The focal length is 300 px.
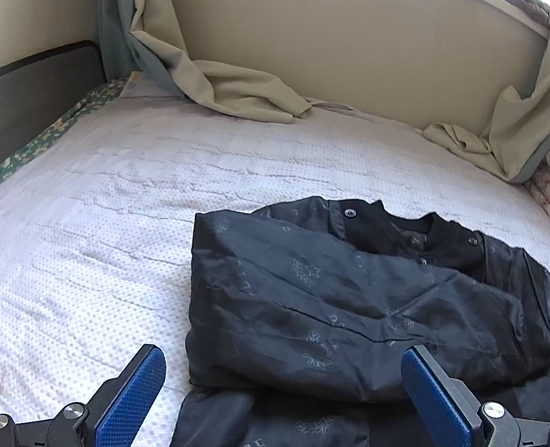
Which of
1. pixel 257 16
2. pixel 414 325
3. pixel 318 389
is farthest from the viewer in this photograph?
pixel 257 16

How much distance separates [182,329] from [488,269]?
1.241ft

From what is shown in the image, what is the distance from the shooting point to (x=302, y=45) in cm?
75.6

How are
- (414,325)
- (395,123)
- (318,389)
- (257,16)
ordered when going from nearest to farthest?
(318,389)
(414,325)
(257,16)
(395,123)

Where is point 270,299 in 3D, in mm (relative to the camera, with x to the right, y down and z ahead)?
(-4, 58, 228)

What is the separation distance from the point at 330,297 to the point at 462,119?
856 millimetres

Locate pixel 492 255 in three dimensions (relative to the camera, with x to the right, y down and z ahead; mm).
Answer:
(299, 34, 336)

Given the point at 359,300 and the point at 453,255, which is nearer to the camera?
the point at 359,300

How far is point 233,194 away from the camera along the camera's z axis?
44.0 cm

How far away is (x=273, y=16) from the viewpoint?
711 millimetres

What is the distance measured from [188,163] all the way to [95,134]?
1.006ft

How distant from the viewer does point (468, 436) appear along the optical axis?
53mm

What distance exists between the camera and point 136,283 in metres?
0.295

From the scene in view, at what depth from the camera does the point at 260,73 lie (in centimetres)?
74.6

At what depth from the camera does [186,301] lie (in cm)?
28.6

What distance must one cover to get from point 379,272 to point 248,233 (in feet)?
0.437

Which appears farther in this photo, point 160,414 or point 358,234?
point 358,234

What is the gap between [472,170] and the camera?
0.652 metres

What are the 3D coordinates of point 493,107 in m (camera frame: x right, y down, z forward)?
(0.683, -0.398, 0.724)

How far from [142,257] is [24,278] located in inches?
6.42

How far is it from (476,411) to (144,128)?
710mm

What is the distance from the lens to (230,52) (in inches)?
30.99

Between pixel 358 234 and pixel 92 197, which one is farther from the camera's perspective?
pixel 92 197
